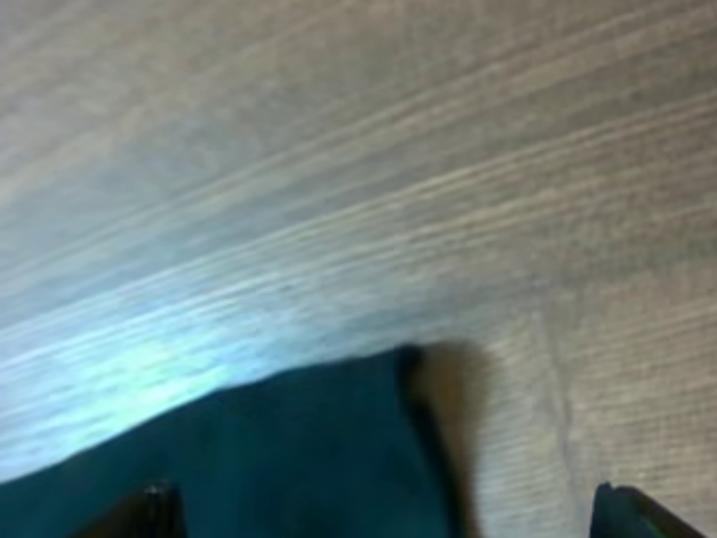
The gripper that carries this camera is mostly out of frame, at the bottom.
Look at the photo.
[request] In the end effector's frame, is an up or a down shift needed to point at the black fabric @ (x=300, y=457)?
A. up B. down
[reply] B
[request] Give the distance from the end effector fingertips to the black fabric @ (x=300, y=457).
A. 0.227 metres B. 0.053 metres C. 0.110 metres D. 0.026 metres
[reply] C
